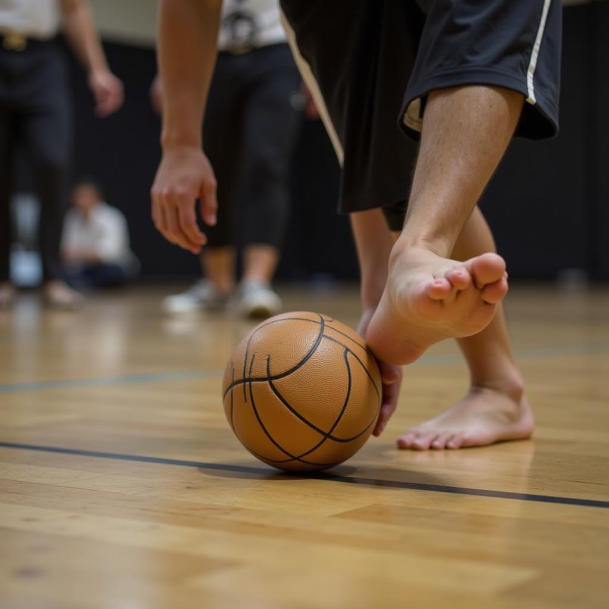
The camera sees the orange basketball at (301,391) at a depth of 2.60 m.
Measured from the camera, the spot at pixel (348,27) is 2.90 m away.
Between the spot at pixel (368,72) and the orange basketball at (301,391), the distance is 0.64 m.
Measured in 3D, the distance from the spot at pixel (474,163) to the spot at pixel (441,228) is 0.12 m.
The range from the camera to the spot at pixel (441,228) is 2.61 m.
Seen from the camera, the spot at pixel (474,163) lies at a depth of 2.62 m.
